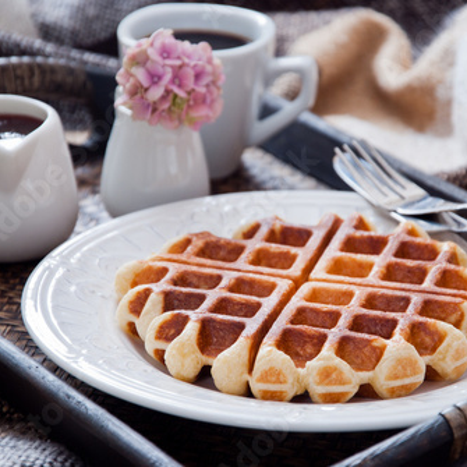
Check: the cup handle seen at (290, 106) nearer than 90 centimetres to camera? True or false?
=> true
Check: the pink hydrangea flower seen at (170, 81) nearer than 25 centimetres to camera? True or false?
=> false
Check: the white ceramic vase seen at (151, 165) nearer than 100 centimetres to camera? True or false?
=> true
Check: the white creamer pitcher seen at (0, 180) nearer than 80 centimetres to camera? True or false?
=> true
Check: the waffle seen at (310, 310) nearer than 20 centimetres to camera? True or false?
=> false
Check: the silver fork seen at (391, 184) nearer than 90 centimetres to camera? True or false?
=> true
